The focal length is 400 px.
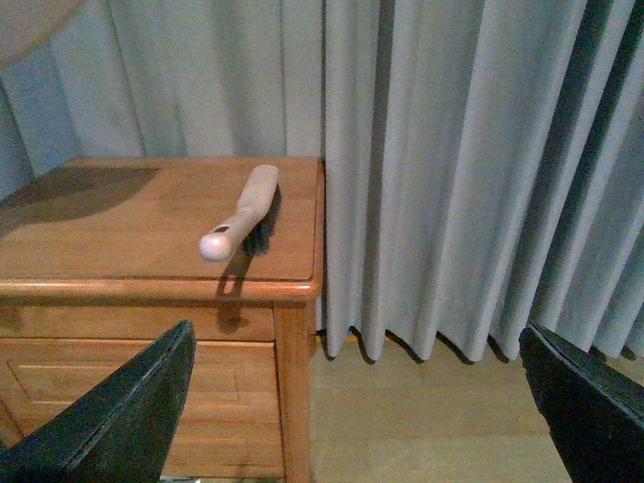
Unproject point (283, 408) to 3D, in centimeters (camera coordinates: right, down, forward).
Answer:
(-5.2, 21.7, 53.6)

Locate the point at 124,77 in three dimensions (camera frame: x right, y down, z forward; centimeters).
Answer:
(-35.2, -30.0, 70.9)

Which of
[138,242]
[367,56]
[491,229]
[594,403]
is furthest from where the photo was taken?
[491,229]

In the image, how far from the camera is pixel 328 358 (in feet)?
3.429

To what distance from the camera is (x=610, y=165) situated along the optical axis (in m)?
0.732

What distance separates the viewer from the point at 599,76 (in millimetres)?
652

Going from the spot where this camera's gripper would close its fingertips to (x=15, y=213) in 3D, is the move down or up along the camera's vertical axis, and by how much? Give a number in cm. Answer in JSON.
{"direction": "up", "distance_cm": 7.0}

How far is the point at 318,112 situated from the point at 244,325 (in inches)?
17.47

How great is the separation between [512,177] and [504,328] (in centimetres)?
42.3

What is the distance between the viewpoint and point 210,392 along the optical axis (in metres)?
0.526

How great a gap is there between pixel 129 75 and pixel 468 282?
0.840m

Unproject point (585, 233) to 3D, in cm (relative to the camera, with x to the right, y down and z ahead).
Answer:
(54.4, -2.5, 82.1)

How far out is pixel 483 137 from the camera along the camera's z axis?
748 mm

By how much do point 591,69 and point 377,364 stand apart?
76.7 centimetres

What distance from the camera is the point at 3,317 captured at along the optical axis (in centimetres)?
47.6

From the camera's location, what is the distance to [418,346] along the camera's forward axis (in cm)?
102.9

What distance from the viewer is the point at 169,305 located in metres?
0.460

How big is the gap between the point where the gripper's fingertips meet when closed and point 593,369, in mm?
51

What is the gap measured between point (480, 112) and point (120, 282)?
63.2 cm

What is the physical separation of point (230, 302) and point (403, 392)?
0.655m

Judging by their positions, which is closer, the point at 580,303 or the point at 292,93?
the point at 292,93

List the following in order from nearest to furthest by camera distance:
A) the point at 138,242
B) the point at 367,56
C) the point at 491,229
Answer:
the point at 138,242 < the point at 367,56 < the point at 491,229

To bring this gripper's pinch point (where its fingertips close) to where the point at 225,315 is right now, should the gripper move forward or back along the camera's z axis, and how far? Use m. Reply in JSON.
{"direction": "forward", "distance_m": 0.362}

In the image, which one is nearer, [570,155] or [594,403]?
[594,403]

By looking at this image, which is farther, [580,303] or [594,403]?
[580,303]

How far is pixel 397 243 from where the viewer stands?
2.950ft

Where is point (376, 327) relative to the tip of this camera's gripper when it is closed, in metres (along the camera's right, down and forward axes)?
(0.124, 0.173, 0.863)
